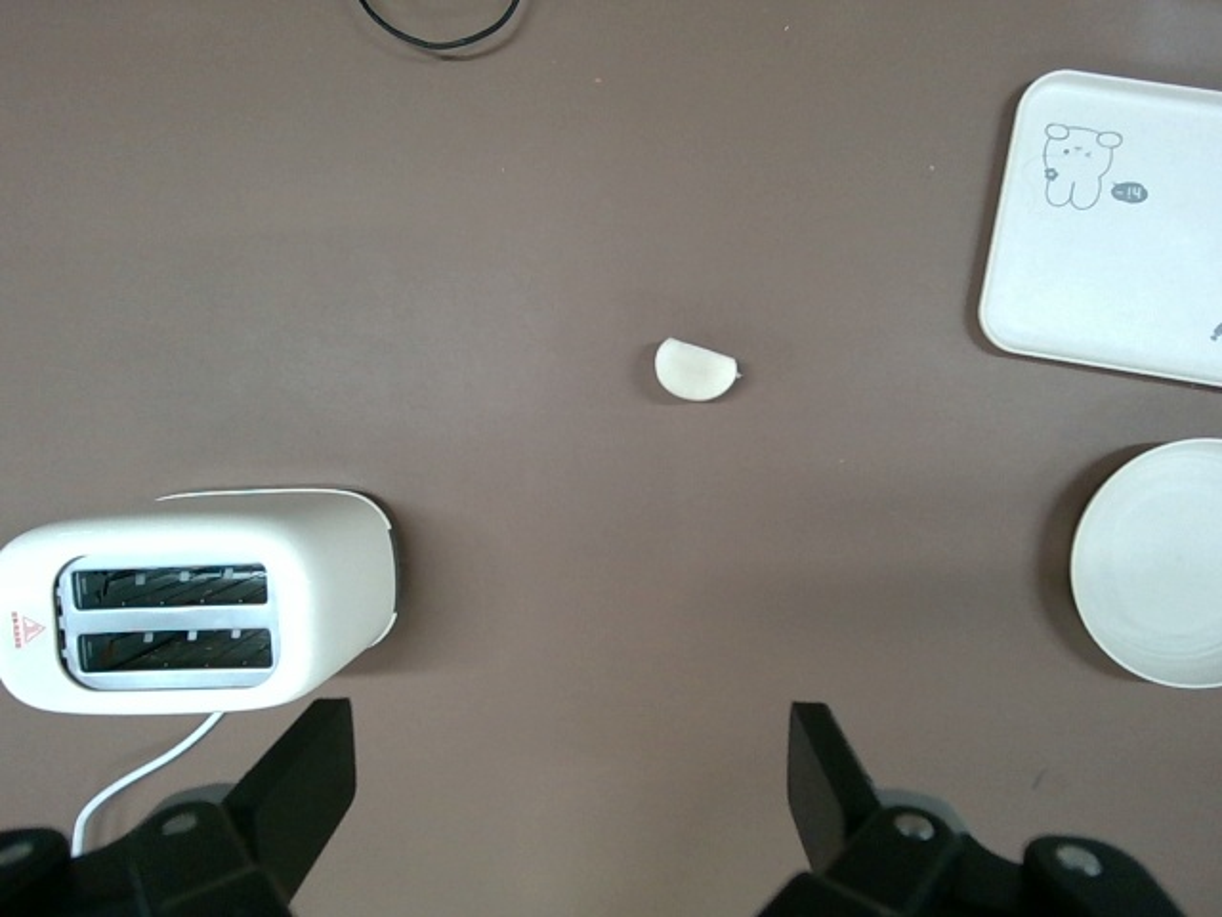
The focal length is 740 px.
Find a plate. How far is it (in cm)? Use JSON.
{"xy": [1148, 543], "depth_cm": 59.2}
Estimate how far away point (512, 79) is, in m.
0.591
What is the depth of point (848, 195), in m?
0.588
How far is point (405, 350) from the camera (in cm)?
60.6
